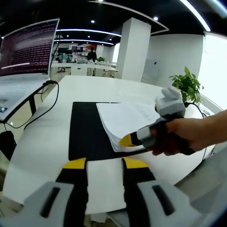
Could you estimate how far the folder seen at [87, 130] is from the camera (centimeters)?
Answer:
About 31 centimeters.
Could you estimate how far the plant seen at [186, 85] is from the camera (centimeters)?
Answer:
About 77 centimeters.
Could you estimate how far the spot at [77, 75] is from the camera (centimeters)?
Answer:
About 218 centimeters.
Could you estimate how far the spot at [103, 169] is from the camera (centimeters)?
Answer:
About 20 centimeters.
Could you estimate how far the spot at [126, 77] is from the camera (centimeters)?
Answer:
About 296 centimeters.
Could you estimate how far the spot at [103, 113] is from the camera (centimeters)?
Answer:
About 41 centimeters.
